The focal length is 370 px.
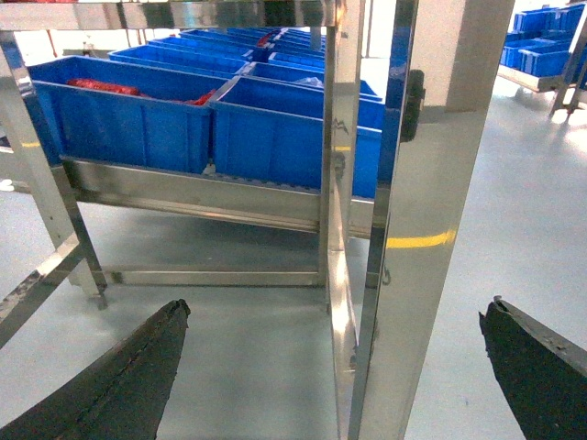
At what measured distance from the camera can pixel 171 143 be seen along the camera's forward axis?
84.5cm

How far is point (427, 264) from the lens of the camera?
20.9cm

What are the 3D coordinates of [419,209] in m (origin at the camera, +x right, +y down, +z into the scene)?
(0.063, -0.010, 0.192)

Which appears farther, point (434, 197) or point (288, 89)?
point (288, 89)

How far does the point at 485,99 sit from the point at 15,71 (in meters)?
0.775

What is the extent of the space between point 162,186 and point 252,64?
75.3cm

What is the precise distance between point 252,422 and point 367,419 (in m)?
0.449

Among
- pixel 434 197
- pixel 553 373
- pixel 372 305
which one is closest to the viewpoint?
pixel 553 373

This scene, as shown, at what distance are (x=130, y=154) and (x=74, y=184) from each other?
15.1 cm

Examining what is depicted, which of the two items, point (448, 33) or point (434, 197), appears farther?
point (434, 197)

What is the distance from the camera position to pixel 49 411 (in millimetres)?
65

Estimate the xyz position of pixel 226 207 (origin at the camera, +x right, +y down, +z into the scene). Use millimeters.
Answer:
(-176, -49, 880)

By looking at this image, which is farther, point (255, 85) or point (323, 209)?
point (255, 85)

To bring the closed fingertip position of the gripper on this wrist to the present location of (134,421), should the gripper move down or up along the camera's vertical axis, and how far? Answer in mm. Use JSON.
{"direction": "down", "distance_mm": 18}

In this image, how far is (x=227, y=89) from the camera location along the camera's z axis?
3.006 feet

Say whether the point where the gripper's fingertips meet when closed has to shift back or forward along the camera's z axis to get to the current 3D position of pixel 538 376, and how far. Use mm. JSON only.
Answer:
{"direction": "back", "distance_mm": 23}

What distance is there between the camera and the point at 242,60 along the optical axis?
1562mm

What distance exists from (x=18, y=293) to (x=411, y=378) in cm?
71.4

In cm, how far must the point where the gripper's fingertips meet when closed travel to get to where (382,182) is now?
11.1

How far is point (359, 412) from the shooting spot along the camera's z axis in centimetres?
28.9

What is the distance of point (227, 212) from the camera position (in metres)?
0.888

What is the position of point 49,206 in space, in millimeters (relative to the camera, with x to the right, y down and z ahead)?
(-552, -48, 810)

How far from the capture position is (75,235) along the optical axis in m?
0.785

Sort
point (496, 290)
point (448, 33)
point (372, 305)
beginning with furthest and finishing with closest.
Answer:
point (496, 290)
point (372, 305)
point (448, 33)

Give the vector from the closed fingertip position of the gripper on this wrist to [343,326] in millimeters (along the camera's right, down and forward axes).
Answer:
(65, 144, 520)

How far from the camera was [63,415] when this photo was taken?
0.064 meters

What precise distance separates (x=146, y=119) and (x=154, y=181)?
0.137 metres
